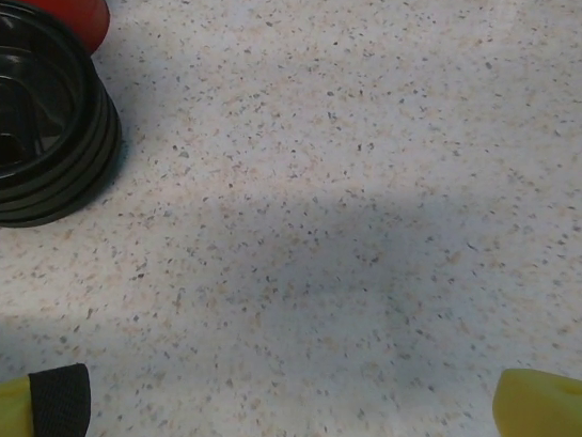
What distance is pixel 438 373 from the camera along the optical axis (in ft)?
0.591

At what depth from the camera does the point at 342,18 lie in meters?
0.272

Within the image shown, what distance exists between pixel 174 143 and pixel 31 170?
0.079 metres

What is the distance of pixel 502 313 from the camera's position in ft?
0.631

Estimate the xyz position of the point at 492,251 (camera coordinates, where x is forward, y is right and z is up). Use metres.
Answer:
(0.205, 0.099, -0.016)

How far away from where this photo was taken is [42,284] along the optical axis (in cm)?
19.2

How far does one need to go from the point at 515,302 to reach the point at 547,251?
0.110 ft

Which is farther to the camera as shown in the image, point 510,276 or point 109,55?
point 109,55

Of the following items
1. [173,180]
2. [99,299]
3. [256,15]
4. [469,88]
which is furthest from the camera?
[256,15]

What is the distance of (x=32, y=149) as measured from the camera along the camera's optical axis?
0.578 ft

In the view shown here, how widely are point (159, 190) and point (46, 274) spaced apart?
67mm

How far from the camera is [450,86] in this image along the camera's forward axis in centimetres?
25.0

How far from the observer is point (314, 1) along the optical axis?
0.278 meters

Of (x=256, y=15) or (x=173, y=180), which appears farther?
(x=256, y=15)

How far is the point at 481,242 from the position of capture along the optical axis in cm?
20.8

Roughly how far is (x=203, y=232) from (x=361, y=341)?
91 millimetres

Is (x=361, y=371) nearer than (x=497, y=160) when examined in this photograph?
Yes

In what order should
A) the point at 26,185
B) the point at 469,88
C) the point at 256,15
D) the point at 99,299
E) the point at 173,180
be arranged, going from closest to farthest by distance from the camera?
the point at 26,185 < the point at 99,299 < the point at 173,180 < the point at 469,88 < the point at 256,15

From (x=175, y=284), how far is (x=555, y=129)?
22.2 cm

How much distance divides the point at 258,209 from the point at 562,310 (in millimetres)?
151

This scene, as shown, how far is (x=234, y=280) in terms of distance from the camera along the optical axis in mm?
196

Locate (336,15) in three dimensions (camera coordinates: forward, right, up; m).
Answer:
(0.273, 0.029, 0.130)

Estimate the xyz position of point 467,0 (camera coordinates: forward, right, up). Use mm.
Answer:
(282, 116, 143)
